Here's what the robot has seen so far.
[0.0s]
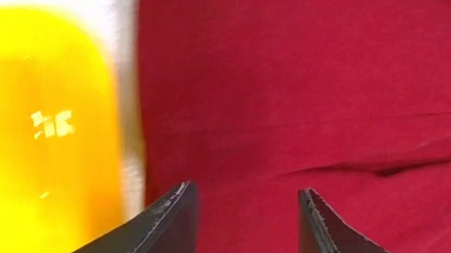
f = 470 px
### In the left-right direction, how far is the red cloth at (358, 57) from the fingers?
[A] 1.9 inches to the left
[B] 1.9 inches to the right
B

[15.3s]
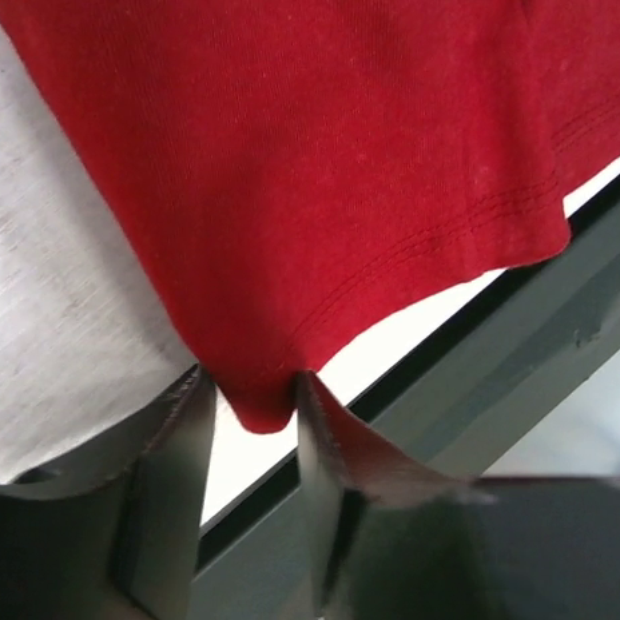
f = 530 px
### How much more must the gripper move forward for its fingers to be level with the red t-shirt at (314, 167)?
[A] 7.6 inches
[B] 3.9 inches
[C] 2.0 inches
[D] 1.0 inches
D

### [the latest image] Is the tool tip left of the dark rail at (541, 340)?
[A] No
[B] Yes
B

